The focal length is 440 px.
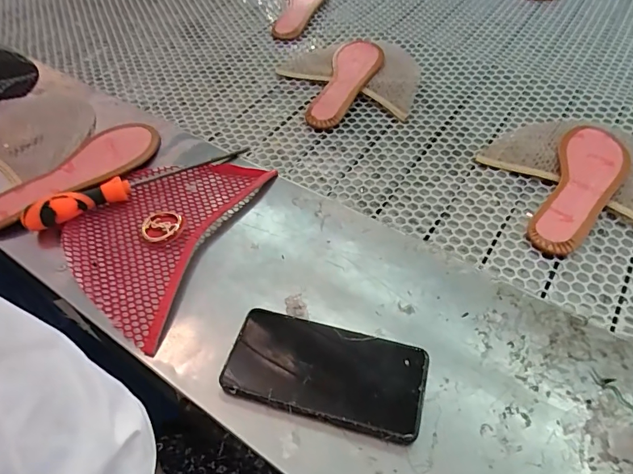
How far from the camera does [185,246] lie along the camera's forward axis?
446mm

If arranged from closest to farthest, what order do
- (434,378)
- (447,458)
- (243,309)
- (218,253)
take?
1. (447,458)
2. (434,378)
3. (243,309)
4. (218,253)

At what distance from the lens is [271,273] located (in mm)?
436

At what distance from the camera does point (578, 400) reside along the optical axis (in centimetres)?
35.0

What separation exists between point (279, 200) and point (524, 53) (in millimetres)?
510

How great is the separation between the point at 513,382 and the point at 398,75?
46.9 cm

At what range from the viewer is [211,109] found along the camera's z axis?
0.66 metres

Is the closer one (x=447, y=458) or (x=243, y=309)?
(x=447, y=458)

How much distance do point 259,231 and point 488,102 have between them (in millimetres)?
395

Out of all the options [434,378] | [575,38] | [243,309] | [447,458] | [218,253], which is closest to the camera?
[447,458]

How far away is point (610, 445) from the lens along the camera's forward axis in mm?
328

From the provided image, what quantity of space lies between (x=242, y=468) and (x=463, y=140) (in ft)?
1.57

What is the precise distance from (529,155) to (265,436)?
0.46 meters

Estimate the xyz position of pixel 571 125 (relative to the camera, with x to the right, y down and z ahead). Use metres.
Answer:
(0.348, -0.152, 0.593)

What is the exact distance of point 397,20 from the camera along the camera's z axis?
78.6 centimetres

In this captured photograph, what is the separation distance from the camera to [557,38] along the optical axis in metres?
0.73

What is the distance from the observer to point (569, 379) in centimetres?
35.9

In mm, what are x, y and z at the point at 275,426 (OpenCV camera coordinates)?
(-33, 152, 350)

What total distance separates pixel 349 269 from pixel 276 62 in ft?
1.42

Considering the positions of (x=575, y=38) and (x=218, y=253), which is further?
(x=575, y=38)

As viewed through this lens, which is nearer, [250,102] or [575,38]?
[250,102]

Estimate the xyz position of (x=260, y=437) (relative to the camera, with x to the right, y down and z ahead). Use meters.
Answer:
(-0.043, 0.157, 0.342)

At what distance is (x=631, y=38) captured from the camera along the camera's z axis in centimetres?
71.5
